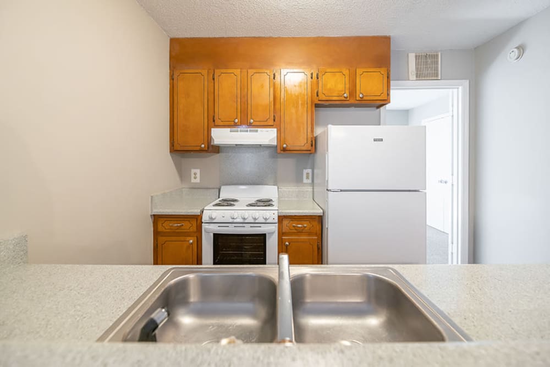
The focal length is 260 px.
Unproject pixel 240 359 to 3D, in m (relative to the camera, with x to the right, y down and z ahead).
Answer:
(-0.05, 0.24, 0.36)

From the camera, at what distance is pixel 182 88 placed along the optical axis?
8.28ft

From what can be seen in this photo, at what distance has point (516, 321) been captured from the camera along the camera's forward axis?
551mm

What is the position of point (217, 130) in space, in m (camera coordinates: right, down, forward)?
(-0.55, -0.51, 2.49)

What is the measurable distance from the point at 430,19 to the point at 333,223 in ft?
6.40

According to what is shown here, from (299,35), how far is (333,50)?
36cm

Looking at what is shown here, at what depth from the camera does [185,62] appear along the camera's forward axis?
2553 mm

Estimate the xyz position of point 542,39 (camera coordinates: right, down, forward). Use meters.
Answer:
(2.18, -1.17, 2.11)

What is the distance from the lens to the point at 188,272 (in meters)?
0.87

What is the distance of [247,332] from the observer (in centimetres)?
78

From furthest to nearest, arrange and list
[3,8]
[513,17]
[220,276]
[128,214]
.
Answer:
[513,17], [128,214], [3,8], [220,276]

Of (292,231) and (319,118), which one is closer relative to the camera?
(292,231)

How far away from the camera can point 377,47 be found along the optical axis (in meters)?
2.51

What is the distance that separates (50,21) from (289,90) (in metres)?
1.76

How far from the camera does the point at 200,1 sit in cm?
199

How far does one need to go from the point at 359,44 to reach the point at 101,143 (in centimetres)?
236

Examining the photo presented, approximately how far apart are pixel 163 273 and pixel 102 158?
3.61ft

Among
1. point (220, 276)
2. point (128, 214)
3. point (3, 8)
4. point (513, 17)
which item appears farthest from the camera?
point (513, 17)

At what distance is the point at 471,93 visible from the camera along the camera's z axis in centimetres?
284

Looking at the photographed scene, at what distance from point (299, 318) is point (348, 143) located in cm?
154

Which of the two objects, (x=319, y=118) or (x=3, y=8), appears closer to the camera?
(x=3, y=8)

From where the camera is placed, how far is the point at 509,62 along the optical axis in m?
2.39

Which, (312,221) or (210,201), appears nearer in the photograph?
(312,221)
